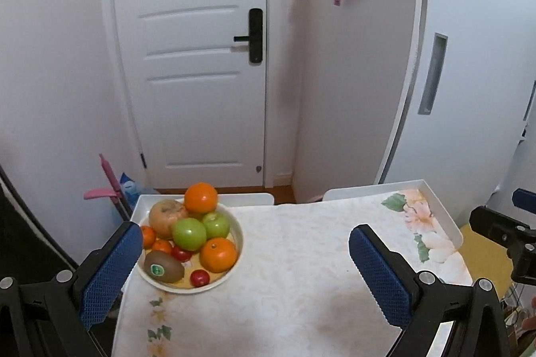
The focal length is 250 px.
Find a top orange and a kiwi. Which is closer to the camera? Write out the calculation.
Top orange: pixel (200, 197), depth: about 41.2 cm
Kiwi: pixel (163, 266), depth: about 32.2 cm
Compare the depths: 32.2 < 41.2
Answer: kiwi
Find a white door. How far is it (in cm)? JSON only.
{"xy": [193, 70], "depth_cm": 115.2}
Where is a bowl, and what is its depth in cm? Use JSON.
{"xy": [236, 229], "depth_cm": 41.6}
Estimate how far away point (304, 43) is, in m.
1.10
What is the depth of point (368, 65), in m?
0.56
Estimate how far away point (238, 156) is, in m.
1.46
